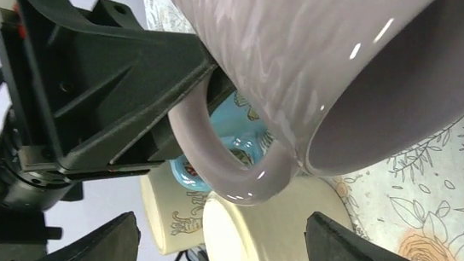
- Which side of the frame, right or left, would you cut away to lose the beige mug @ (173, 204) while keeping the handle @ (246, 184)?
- left
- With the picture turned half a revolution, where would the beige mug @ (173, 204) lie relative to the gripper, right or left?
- right
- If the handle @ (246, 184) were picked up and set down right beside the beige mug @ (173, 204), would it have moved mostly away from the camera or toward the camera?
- away from the camera
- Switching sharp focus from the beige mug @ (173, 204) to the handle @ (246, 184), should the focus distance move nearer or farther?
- nearer
